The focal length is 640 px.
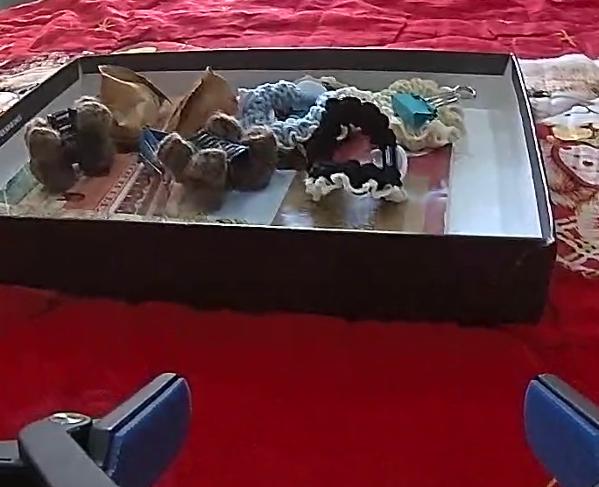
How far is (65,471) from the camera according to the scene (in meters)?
0.076

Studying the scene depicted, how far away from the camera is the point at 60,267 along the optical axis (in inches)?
11.12

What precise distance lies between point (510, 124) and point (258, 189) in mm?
150

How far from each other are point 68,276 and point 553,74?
0.365m

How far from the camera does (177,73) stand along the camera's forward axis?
450 millimetres

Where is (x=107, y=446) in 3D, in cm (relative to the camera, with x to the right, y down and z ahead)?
(-3.0, 3.1, 9.4)

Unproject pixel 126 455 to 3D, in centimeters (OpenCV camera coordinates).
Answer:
(-2.8, 3.4, 9.8)

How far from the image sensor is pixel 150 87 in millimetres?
410

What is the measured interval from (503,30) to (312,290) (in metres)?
0.400

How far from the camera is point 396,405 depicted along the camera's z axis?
222 millimetres

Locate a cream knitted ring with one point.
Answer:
(448, 128)

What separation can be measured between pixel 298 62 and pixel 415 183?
0.146 m

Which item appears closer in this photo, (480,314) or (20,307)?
(480,314)

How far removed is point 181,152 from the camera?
32.6 cm

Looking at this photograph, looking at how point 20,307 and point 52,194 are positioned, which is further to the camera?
point 52,194

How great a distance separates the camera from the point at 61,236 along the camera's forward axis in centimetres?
27.2

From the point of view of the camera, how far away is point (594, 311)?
249 millimetres

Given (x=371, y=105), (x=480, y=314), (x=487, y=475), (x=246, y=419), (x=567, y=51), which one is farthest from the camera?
(x=567, y=51)
